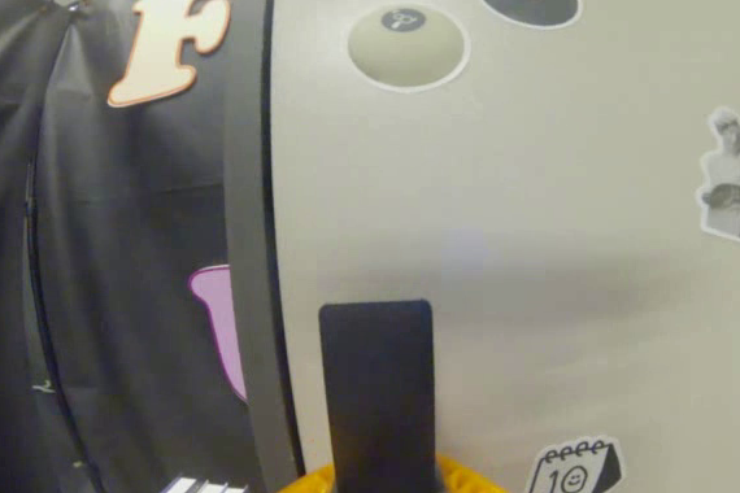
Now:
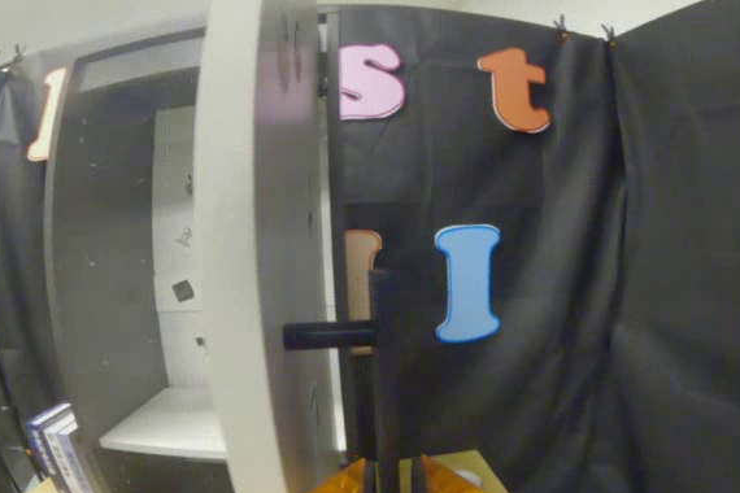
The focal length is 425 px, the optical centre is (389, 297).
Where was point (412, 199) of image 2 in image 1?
hidden
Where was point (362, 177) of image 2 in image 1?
hidden
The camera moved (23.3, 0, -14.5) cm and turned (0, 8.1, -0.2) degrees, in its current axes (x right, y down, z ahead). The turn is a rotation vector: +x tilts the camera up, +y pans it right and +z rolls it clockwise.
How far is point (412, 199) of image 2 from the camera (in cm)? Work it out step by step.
In image 1: hidden, so can't triangulate
Depth by eye ~ 73.5 cm
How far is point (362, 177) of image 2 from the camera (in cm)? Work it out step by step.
In image 1: hidden, so can't triangulate
Depth by eye ~ 72.1 cm
